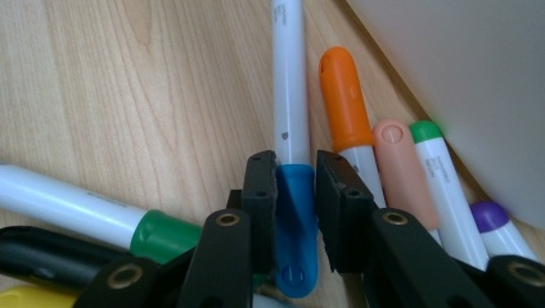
1. To check whether a tray fits between them, you run a ruler from the green-capped marker at pixel 436,173 toward the blue marker at pixel 291,128. Which way in the picture does it point, right or left?
left
2. If every pixel's y is replaced by the image height minus y, which side of the pink cap at pixel 402,170 does the blue marker at pixel 291,128 land on, left or right?
left
3. If a robot misplaced the purple cap at pixel 491,217 onto the orange marker at pixel 346,109's location, which direction in the image fixes it, right or left?
right
4. If you had to point to where the pink cap at pixel 402,170 is, would you point right or left of centre?
right
5. Could the gripper sweep through the whole right half of the photo and hit the purple cap at pixel 491,217?
yes
